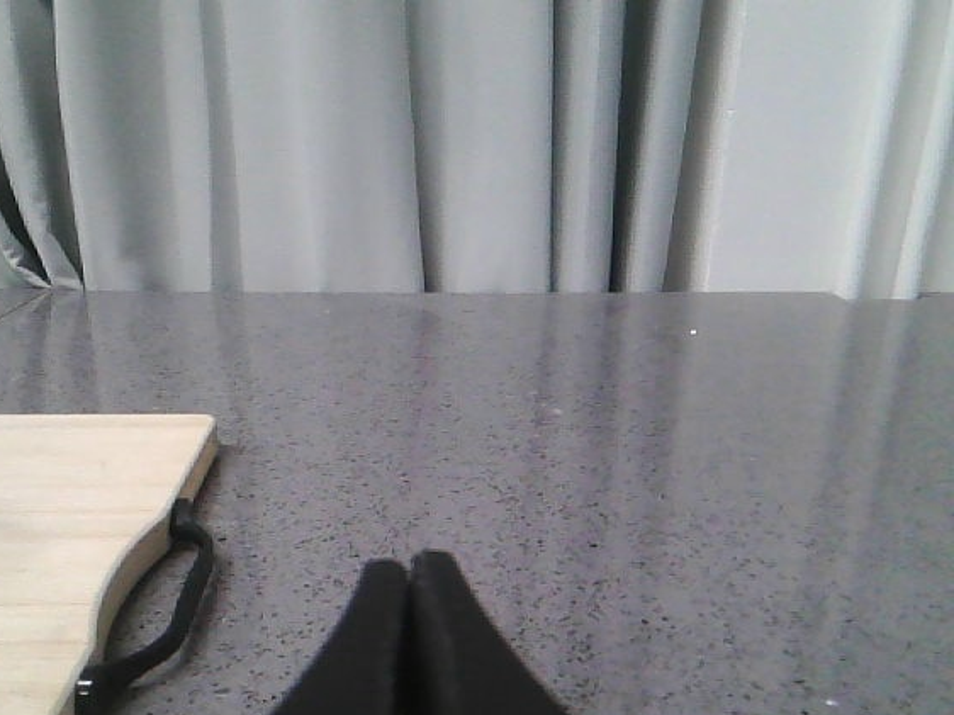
How far must the end effector travel sideways and vertically to aim directly at the black handle, in inches? Use signs: + is right and up.
(-3.4, -3.4)
Is the gripper going to be short of the black handle even after moving 5 in in the direction it points?
No.
